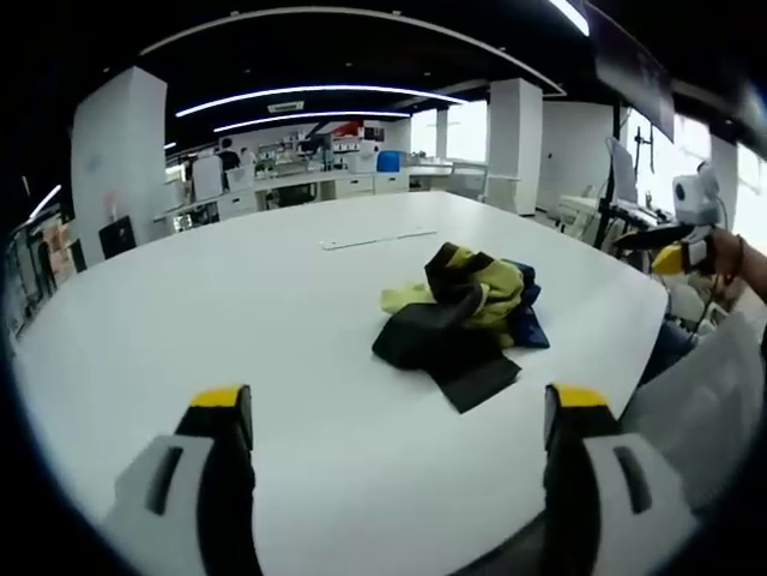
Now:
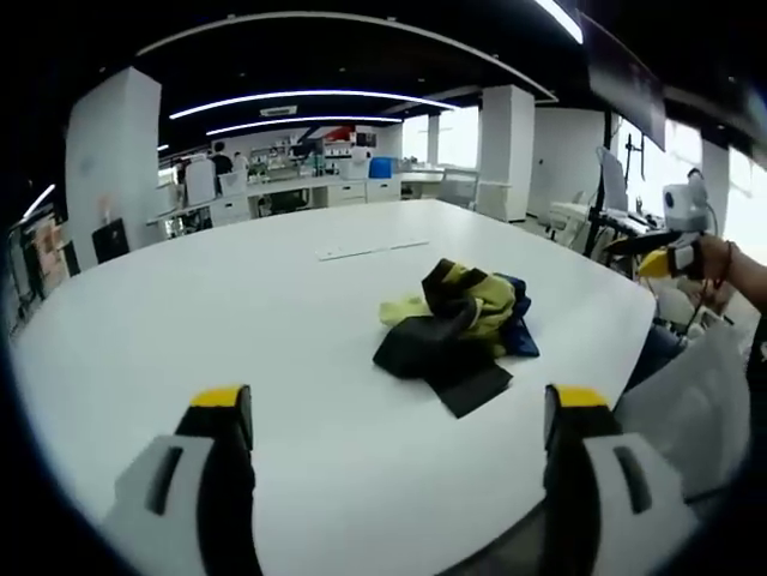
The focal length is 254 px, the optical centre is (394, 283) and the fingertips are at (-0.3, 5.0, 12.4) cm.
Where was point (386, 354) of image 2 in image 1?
[385, 343]
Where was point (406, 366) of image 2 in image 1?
[406, 355]
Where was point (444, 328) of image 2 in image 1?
[447, 314]
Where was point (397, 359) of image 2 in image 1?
[396, 348]
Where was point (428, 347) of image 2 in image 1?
[430, 334]
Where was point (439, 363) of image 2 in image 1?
[441, 352]
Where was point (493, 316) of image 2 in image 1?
[500, 303]
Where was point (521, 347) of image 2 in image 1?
[530, 337]
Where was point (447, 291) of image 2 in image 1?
[451, 275]
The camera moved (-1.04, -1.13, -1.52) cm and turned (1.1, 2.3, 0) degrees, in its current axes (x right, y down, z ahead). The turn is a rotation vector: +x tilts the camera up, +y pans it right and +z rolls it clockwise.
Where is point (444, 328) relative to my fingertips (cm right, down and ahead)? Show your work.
In image 1: (447, 314)
Lens distortion: small
Corrected for the turn = (447, 314) rotated by (-1.1, -2.3, 0) degrees = (437, 319)
Shift in y = 319 - 328 = -9 px, too small to triangulate
Depth ≈ 27.1 cm
Right of the camera = (x - centre x) · depth / focal length = (444 - 394) · 27.1 / 254 = 5.3 cm
Down from the camera = (y - centre y) · depth / focal length = (328 - 283) · 27.1 / 254 = 4.8 cm
Offset = (right, down, depth) - fingertips = (5.3, 4.8, 27.1) - (-0.3, 5.0, 12.4) = (5.6, -0.2, 14.7) cm
Would closing now pinch that exact spot? no
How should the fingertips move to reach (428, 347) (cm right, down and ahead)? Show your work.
In image 1: (430, 334)
Lens distortion: small
Corrected for the turn = (430, 334) rotated by (-1.1, -2.3, 0) degrees = (420, 339)
Shift in x = 420 - 428 = -8 px, too small to triangulate
Depth ≈ 26.2 cm
Right of the camera = (x - centre x) · depth / focal length = (428 - 394) · 26.2 / 254 = 3.5 cm
Down from the camera = (y - centre y) · depth / focal length = (347 - 283) · 26.2 / 254 = 6.6 cm
Offset = (right, down, depth) - fingertips = (3.5, 6.6, 26.2) - (-0.3, 5.0, 12.4) = (3.8, 1.6, 13.8) cm
Would closing now pinch that exact spot? no
